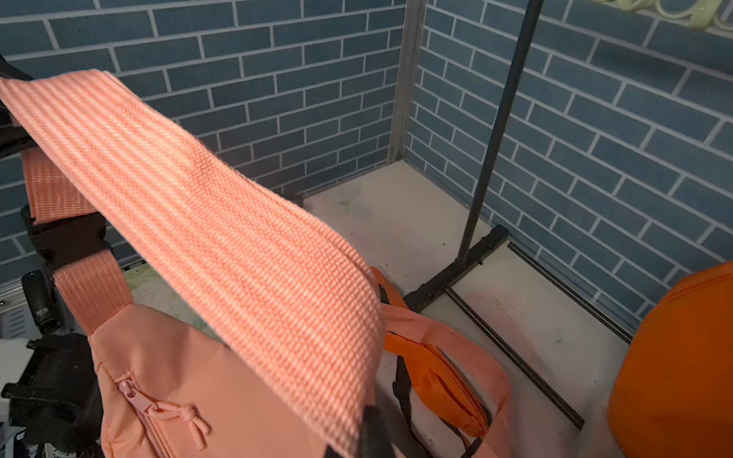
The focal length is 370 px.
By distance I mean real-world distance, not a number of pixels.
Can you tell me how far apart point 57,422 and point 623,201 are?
0.811 metres

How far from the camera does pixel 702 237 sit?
56.3cm

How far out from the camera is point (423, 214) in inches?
33.34

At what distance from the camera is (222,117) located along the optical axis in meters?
0.671

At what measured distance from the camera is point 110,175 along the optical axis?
119 millimetres

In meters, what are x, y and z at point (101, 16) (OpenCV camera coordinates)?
(-0.363, -0.272, 0.482)

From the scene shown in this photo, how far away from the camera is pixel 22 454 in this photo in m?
0.431

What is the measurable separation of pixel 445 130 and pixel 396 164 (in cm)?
16.3

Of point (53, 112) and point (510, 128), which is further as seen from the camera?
point (510, 128)

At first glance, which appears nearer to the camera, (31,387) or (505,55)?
(31,387)

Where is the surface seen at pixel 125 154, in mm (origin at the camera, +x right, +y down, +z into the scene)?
(-85, -24, 127)

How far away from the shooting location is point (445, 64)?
2.647 ft

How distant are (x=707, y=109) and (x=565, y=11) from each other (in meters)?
0.234

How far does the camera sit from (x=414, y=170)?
0.970 metres

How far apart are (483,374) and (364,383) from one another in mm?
501

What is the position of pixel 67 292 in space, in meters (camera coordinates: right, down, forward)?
(-0.252, 0.050, 0.305)

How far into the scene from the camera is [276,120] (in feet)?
2.440

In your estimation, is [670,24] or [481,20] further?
[481,20]

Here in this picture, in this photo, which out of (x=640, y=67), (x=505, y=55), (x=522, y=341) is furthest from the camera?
(x=505, y=55)

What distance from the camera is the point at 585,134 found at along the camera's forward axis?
0.634 m

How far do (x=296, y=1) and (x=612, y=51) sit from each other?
0.511 metres

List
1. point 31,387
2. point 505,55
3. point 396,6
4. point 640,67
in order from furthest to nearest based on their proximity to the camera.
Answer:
point 396,6
point 505,55
point 640,67
point 31,387

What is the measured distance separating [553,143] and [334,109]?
443 mm
